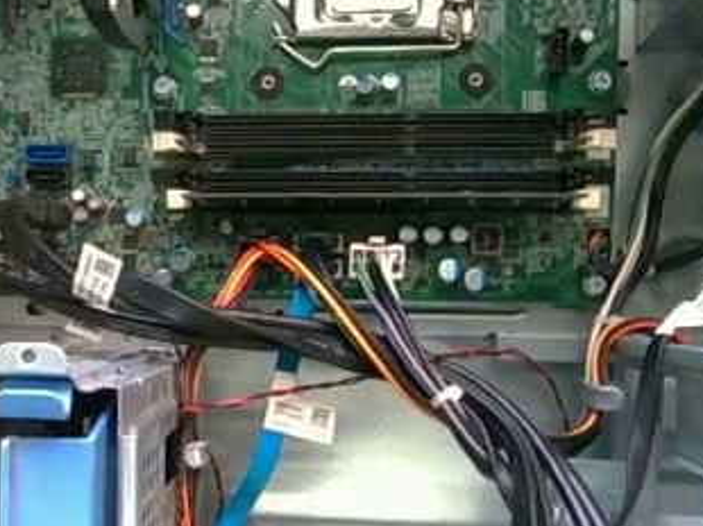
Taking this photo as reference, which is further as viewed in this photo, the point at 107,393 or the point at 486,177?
the point at 486,177

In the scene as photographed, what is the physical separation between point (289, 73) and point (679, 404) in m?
0.17

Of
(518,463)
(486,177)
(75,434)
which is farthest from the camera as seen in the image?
(486,177)

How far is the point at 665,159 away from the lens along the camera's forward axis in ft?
1.10

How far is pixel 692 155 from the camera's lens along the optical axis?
346mm

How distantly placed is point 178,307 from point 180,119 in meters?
0.09

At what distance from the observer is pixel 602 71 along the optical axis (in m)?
0.34

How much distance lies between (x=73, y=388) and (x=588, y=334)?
0.693 ft

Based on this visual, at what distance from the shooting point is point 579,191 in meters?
0.32

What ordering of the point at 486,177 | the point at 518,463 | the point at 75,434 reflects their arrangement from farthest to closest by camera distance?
the point at 486,177 > the point at 518,463 > the point at 75,434

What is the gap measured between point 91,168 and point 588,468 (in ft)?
0.67

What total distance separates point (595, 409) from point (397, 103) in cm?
12.7

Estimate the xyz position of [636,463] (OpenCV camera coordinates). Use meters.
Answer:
(0.080, 0.058, 0.267)

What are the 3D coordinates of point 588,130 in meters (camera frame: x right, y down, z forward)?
(0.079, -0.045, 0.328)

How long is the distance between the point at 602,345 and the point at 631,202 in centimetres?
5.8

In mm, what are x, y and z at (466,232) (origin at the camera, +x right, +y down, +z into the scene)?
(39, -10, 329)

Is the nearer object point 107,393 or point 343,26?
point 107,393

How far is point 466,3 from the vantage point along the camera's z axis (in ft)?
1.11

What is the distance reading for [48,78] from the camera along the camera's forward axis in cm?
33.5

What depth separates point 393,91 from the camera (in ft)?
1.11

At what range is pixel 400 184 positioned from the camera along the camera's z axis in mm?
328

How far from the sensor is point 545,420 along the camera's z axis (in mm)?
345

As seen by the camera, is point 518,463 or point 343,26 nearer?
point 518,463
